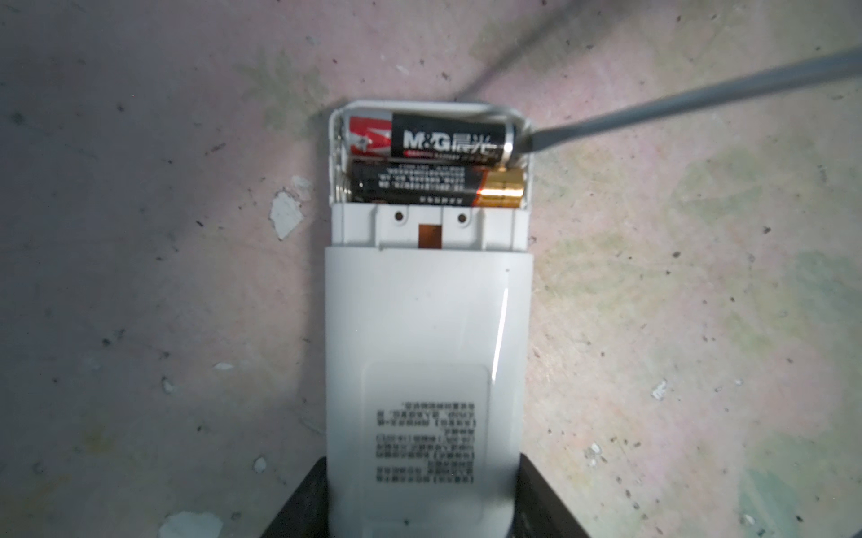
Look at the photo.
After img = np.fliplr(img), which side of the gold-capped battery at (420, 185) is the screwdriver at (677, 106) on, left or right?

left

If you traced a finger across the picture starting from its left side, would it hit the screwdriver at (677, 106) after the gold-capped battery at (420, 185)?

yes

